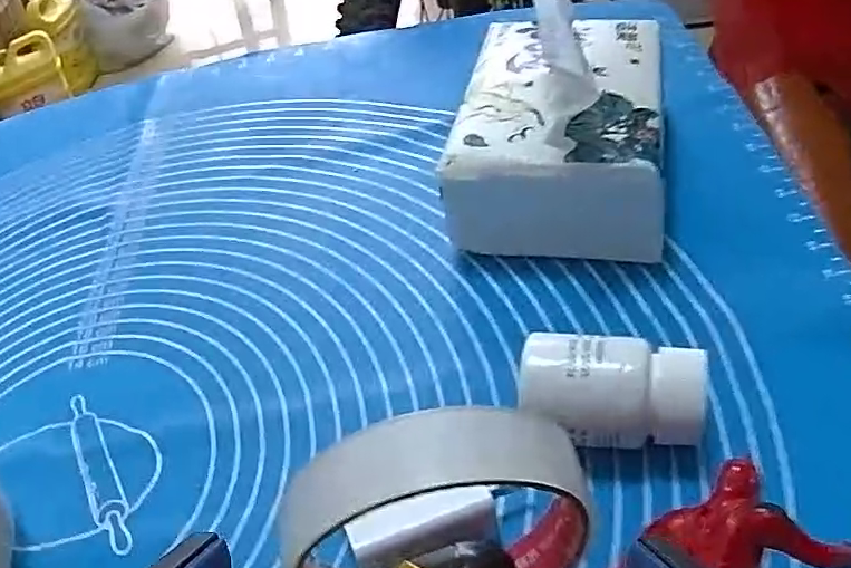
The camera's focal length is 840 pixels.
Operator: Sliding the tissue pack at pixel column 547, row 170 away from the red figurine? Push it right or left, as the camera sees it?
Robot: Left.
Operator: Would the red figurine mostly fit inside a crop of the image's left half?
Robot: No.
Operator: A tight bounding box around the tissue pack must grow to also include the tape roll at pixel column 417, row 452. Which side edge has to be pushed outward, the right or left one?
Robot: Left.
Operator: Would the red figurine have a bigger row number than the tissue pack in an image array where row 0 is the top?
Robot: Yes.
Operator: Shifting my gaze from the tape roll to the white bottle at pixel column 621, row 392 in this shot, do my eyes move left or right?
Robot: Right.
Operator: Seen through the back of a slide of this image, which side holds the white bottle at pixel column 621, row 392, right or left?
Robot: Left.
